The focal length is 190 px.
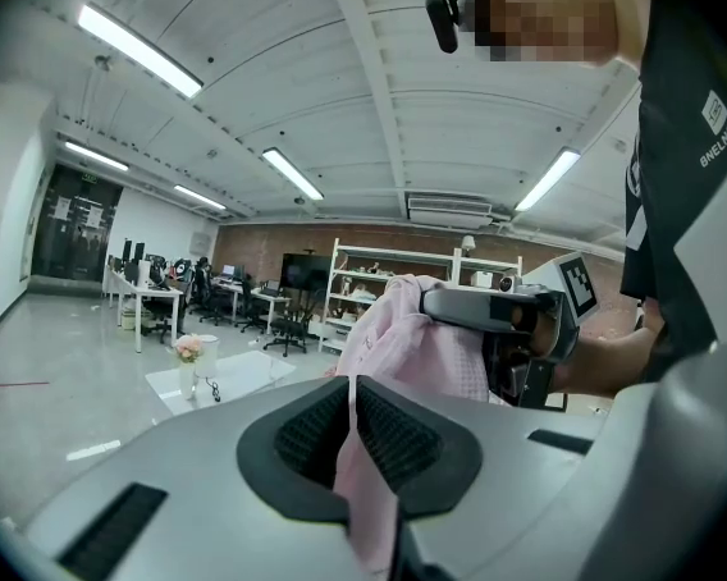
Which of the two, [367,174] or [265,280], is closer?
[367,174]

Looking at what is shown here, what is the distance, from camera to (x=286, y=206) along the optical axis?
4634 millimetres

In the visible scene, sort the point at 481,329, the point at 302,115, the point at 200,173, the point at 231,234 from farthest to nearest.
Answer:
the point at 231,234
the point at 200,173
the point at 302,115
the point at 481,329

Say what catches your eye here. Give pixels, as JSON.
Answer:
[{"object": "cloth", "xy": [401, 341]}]

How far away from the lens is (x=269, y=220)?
4942 mm

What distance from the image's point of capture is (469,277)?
11.638ft

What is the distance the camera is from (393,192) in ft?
11.10

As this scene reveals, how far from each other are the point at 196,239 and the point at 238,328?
363.4 cm

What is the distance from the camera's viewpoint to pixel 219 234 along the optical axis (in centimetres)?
574.5

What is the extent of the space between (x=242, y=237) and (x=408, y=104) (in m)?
5.83

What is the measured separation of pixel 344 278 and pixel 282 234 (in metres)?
2.58

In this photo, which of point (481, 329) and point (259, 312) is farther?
point (259, 312)

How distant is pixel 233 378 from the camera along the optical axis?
1.26 metres

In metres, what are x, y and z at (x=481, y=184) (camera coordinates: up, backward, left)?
(1.677, -2.610, -1.922)

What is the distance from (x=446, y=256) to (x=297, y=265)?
310.4 centimetres

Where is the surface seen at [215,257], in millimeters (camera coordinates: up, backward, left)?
(1102, -5723, 5174)

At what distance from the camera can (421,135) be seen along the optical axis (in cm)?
188.9

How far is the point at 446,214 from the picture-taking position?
3.21 metres
